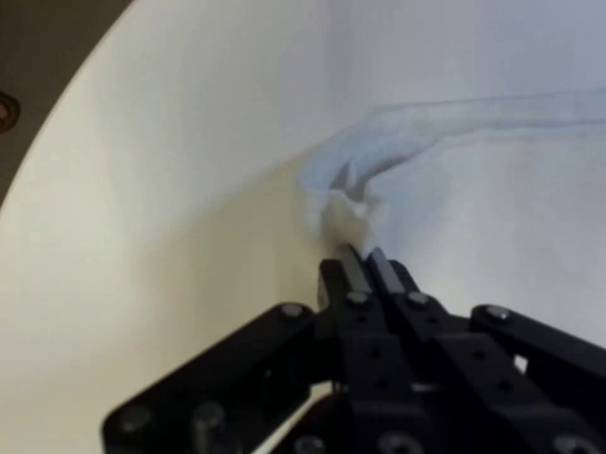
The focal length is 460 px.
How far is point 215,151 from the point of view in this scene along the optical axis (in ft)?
0.793

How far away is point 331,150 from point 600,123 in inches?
4.97

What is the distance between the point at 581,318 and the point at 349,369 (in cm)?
21.4

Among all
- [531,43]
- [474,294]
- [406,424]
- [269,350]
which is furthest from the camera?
[474,294]

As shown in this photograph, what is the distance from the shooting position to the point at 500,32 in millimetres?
224

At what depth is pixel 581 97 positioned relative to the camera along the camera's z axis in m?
0.226

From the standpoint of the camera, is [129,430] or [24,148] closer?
[129,430]

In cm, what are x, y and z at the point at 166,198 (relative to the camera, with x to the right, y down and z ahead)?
(-7.5, -1.6, 25.0)

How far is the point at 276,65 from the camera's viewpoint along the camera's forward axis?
230 millimetres

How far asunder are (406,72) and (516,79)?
5.2cm

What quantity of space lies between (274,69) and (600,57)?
6.00 inches

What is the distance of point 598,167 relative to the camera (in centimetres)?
23.4

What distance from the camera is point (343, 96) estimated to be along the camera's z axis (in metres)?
0.233

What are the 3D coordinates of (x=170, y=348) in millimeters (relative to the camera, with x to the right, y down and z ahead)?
(-81, 74, 278)

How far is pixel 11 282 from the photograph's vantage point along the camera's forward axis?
0.270 meters

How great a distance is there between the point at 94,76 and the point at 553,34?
0.224 m

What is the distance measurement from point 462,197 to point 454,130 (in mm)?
34

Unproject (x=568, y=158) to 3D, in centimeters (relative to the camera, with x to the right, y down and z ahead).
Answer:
(12.8, -3.3, 23.3)

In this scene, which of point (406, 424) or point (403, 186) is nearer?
point (406, 424)

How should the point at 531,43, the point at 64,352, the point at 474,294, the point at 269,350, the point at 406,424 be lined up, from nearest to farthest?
1. the point at 406,424
2. the point at 269,350
3. the point at 531,43
4. the point at 474,294
5. the point at 64,352

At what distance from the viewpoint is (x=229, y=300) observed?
26.7cm

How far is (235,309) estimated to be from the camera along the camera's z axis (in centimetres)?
26.8
